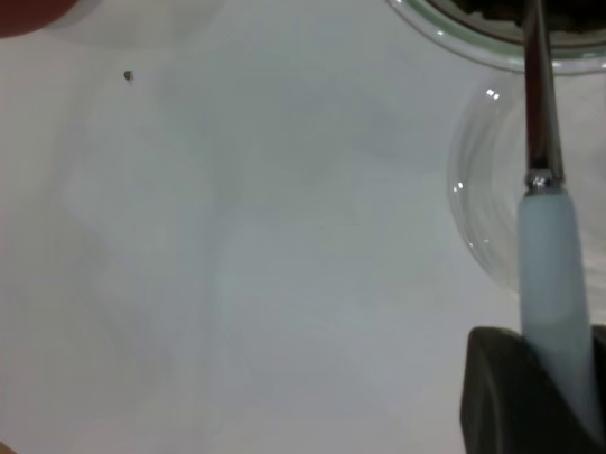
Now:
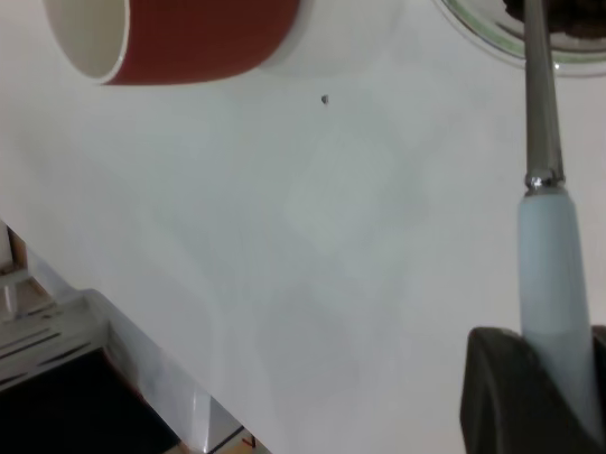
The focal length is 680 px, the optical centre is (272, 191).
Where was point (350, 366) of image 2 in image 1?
[143, 371]
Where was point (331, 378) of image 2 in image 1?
[119, 385]
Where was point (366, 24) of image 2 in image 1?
out of view
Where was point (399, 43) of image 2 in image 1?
[225, 20]
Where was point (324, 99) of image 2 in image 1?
[127, 74]
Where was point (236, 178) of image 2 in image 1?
[6, 159]
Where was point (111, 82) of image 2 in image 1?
out of view
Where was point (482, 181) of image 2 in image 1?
[310, 177]
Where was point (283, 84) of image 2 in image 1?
[76, 52]
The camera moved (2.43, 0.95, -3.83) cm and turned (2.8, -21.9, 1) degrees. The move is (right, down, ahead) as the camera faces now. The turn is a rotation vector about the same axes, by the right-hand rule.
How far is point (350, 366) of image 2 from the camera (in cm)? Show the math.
In image 1: (143, 371)
Lens distortion: small
With the camera's turn undone = (143, 371) rotated by (-2.8, 21.9, -1) degrees = (410, 408)
Shift in x = 410 - 350 = 60 px
Pixels from centre = 410 - 272 = 138 px
Depth = (focal length * move right - pixels from centre * move ahead) / shift = (680 * 2.43 - 138 * (-3.83)) / 60 = (1652.4 - (-528.54)) / 60 = 2180.94 / 60 = 36.3 cm
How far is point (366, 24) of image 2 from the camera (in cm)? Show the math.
In image 1: out of view, so can't triangulate
Estimated depth ≈ 28.3 cm
